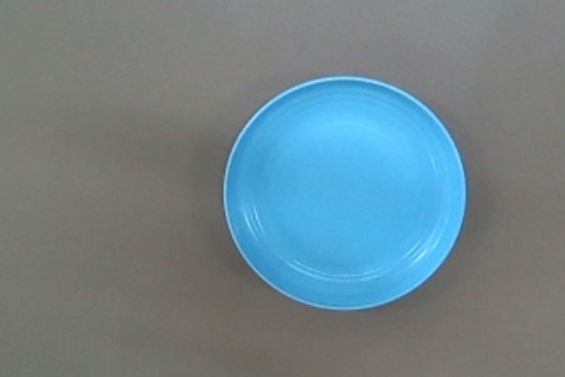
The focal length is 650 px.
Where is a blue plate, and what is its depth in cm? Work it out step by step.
Location: (343, 191)
Opposite edges: (224, 193), (464, 193)
Size in pixels = 464 - 224 = 240 px
True size ≈ 19.6 cm
Depth = focal length × true size / size in pixels = 650 × 19.6 / 240 = 53.1 cm
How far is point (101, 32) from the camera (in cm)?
52.7
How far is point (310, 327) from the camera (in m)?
0.591
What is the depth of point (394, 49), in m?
0.525
